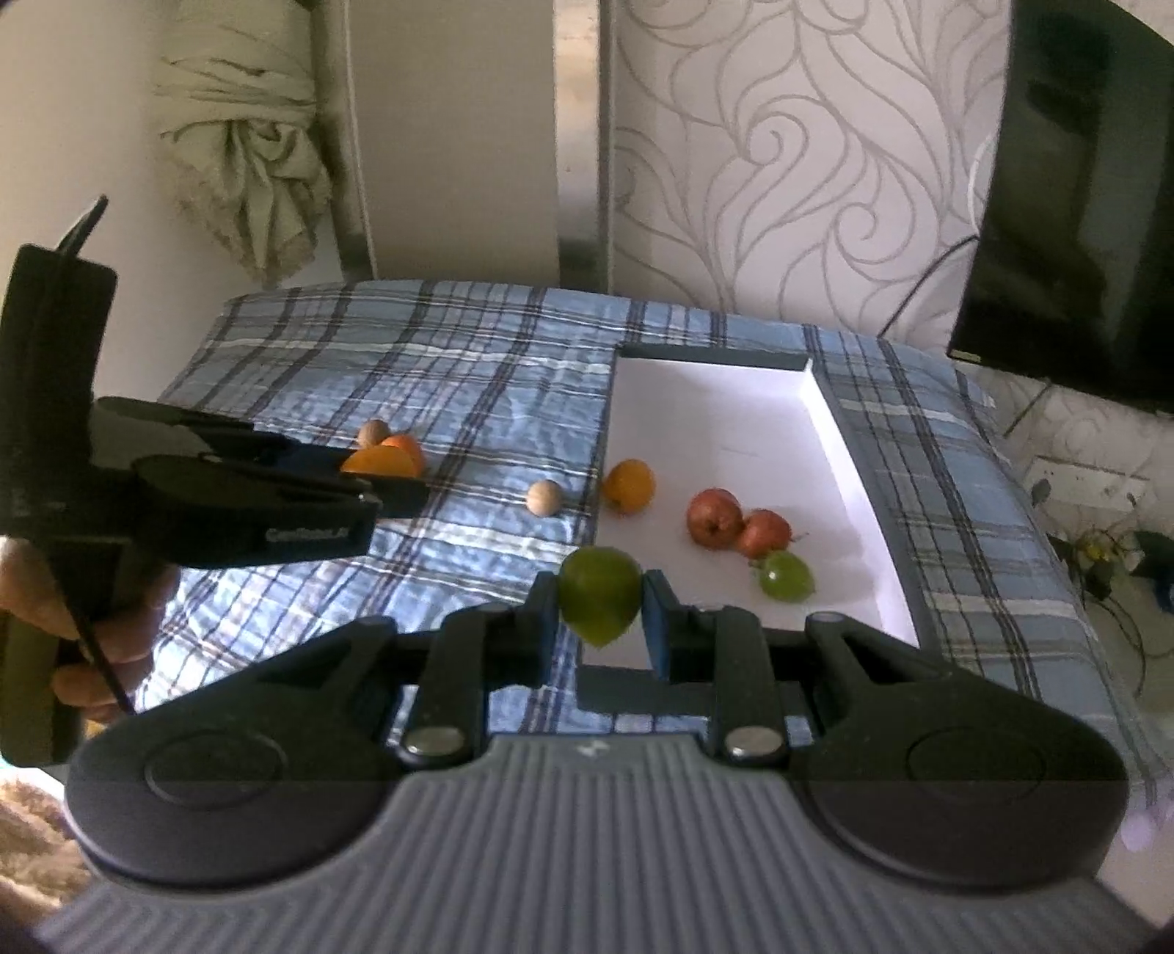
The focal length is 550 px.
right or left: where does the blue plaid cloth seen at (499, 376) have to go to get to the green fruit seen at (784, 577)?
right
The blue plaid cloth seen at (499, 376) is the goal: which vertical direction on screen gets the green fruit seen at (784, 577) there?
up
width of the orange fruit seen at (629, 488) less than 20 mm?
no
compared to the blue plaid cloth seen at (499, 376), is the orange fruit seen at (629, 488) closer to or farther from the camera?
closer
